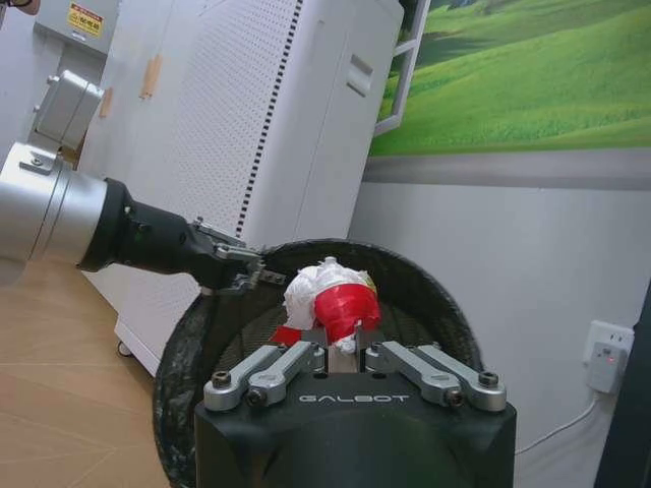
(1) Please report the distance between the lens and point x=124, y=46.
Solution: 2.044 m
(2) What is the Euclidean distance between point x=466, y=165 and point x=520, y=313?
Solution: 0.392 m
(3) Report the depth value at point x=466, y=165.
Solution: 1.008 m
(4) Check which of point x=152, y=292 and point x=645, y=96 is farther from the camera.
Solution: point x=152, y=292
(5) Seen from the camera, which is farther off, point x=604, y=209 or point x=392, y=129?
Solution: point x=392, y=129
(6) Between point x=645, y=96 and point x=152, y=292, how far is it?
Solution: 1.154 m
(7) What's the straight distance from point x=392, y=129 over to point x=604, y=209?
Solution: 0.631 m
